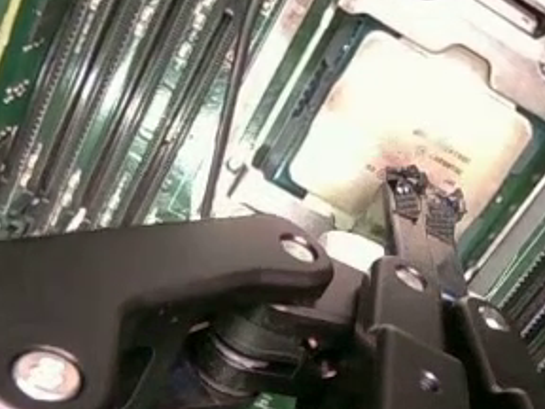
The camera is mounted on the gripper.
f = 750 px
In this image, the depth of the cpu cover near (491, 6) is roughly 0.150 metres.
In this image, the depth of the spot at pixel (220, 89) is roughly 0.167 metres.
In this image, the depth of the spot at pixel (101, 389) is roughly 0.074 metres.
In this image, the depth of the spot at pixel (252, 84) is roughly 0.165 metres.
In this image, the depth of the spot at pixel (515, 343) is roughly 0.120 metres.
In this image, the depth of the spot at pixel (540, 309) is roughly 0.181 metres.
